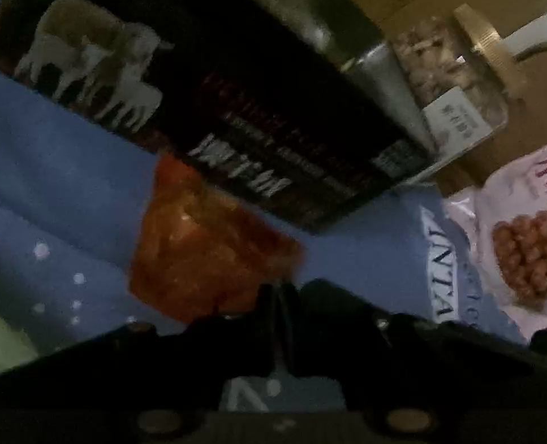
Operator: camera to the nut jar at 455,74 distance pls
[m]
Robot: It's roughly 0.265 metres from the lens.
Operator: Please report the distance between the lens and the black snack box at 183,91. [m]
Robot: About 0.150 metres from the camera.
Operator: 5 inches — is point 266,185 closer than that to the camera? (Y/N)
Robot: N
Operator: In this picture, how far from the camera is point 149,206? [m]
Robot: It's about 0.158 metres away.
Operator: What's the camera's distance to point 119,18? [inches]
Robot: Depth: 4.8 inches.
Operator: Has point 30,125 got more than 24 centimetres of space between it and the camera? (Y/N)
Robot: N
